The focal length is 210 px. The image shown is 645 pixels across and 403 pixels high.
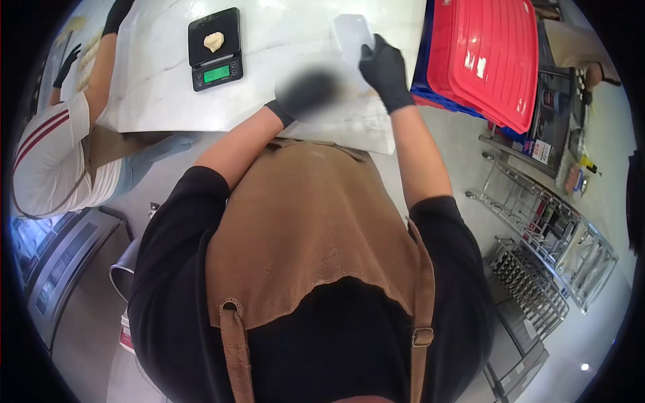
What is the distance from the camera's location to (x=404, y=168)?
359 mm

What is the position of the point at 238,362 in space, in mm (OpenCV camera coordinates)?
(-70, 123, 114)

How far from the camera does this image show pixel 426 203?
13.46 inches

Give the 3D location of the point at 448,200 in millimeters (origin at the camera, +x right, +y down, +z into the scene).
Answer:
(219, -5, 331)

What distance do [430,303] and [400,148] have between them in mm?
263

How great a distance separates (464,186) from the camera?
6.096 ft

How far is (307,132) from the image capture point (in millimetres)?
473

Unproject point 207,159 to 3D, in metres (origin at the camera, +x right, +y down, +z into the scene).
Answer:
(-0.209, -0.075, 0.310)

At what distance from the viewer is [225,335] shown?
0.123 m

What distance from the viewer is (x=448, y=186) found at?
1.089 feet

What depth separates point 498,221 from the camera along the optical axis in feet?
6.987

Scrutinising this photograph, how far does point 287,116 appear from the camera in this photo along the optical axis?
0.383 meters

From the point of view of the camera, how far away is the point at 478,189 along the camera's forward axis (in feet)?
6.316
